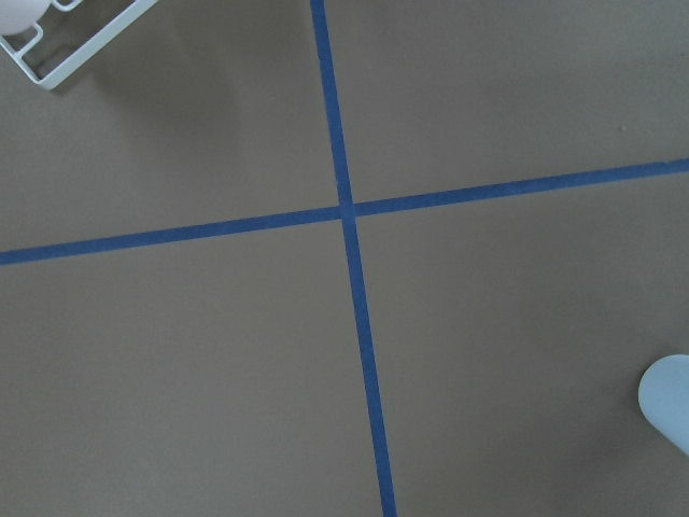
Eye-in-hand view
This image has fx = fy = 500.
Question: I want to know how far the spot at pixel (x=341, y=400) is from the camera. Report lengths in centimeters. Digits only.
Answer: 36.5

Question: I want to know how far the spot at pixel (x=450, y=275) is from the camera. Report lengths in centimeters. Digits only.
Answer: 36.4

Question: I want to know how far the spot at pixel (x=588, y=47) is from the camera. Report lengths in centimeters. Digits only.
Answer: 36.3

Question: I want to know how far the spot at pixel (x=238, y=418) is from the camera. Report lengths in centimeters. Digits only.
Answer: 36.6

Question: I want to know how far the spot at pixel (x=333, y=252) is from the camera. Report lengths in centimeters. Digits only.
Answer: 36.5

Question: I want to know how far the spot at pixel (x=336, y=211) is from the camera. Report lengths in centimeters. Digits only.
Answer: 36.4

